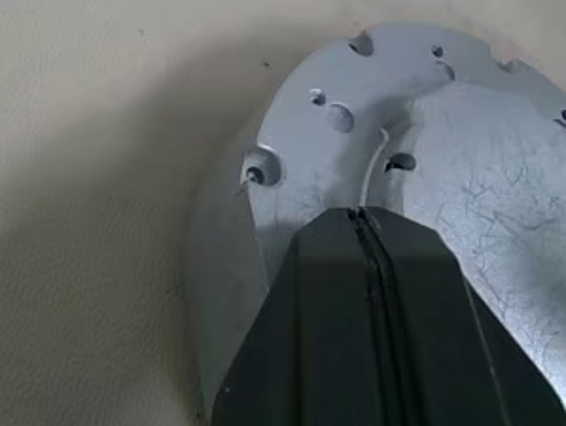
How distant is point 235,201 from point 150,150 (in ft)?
0.109

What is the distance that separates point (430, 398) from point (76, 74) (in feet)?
0.303

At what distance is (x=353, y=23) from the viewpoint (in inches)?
6.70

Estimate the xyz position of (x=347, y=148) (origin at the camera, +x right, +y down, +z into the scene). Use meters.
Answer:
(0.010, -0.010, 0.116)

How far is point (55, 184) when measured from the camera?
121mm

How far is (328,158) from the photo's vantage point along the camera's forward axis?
11.3 centimetres

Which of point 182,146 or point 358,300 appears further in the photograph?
point 182,146

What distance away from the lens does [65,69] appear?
0.422 feet

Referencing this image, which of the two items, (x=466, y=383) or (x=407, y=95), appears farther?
(x=407, y=95)

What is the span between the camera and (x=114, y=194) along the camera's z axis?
0.126m

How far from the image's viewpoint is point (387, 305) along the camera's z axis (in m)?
0.071

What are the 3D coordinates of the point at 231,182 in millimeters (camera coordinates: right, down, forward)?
(-8, -5, 109)

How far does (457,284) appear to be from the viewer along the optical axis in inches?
2.88

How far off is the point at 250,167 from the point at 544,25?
0.450 feet

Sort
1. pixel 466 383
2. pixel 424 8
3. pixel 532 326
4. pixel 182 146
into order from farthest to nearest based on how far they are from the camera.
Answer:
1. pixel 424 8
2. pixel 182 146
3. pixel 532 326
4. pixel 466 383

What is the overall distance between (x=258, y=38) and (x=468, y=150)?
5.5 cm

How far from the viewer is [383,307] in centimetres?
7.1

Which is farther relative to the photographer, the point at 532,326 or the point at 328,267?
the point at 532,326

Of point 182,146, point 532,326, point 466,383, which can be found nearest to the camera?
point 466,383

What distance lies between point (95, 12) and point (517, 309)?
0.090 m

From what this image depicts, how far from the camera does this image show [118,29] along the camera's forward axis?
0.449 ft

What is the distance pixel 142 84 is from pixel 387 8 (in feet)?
0.235

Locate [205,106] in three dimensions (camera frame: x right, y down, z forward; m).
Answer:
(-0.015, -0.020, 0.141)
